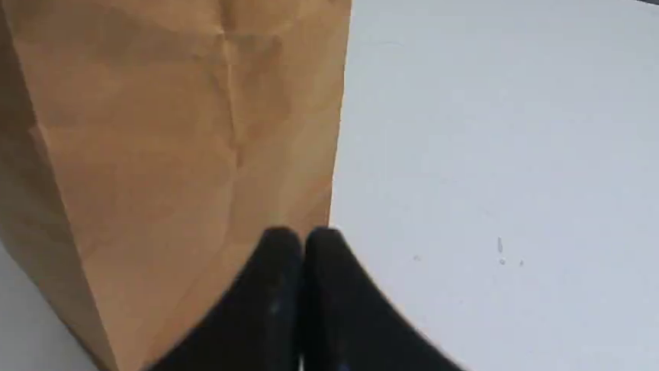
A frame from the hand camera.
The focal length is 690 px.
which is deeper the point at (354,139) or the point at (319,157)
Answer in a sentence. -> My answer is the point at (354,139).
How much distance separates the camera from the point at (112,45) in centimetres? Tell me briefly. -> About 21.1 cm from the camera.
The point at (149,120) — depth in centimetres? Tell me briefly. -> Somewhere near 24.3 cm.
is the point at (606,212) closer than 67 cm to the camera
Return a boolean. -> True
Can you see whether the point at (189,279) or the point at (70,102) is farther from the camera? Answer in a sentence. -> The point at (189,279), it's more distant.
